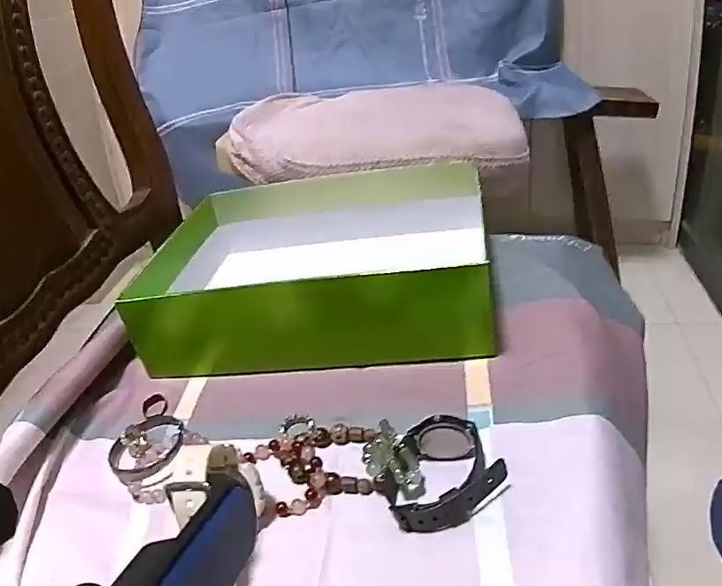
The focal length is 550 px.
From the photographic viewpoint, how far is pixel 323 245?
0.547 metres

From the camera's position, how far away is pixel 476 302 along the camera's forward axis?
33.9 cm

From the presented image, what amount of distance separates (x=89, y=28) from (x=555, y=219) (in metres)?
1.137

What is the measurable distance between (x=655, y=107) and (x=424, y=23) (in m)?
0.515

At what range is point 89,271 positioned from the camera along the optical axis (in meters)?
0.428

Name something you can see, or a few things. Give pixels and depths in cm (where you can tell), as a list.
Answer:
- black watch (446, 474): 28.4 cm
- brown bead bracelet (310, 469)

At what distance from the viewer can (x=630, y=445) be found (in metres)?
0.287

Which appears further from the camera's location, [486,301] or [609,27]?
[609,27]

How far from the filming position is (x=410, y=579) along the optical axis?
232mm

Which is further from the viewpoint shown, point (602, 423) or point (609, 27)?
point (609, 27)

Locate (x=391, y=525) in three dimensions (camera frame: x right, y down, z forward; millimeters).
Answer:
(12, 119, 262)

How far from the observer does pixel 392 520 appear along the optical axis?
26.5 centimetres

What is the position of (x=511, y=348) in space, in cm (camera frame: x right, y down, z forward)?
(10.3, 3.8, 36.3)

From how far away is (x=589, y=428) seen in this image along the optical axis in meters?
0.285

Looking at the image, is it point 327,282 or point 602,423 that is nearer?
point 602,423

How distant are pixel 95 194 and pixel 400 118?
0.386 metres

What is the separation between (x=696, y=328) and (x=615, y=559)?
3.177 ft

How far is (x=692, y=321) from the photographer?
1.009 meters
